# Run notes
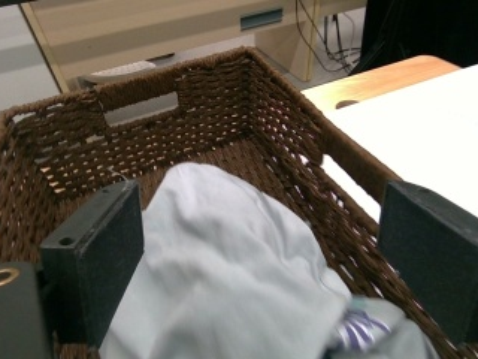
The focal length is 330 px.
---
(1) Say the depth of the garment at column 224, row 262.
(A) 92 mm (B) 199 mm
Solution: B
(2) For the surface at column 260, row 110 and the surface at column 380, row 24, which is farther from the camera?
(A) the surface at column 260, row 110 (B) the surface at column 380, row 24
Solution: B
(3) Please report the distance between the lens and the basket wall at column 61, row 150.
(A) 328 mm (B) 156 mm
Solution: A
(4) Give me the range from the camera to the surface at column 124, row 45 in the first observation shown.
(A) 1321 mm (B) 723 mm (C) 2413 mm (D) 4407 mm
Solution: A
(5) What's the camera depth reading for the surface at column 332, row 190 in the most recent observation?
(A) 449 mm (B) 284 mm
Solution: B
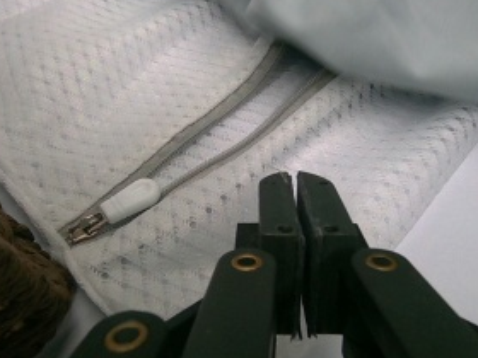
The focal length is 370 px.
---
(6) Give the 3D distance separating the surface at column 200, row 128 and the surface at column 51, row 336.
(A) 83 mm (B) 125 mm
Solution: A
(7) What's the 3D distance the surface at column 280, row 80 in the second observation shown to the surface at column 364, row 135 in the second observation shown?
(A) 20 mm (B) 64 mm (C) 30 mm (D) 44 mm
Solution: D
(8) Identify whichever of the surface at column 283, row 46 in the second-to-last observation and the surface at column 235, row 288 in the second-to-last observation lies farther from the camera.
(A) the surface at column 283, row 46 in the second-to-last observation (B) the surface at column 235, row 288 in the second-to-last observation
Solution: A
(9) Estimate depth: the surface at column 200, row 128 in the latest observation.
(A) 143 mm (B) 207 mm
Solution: A
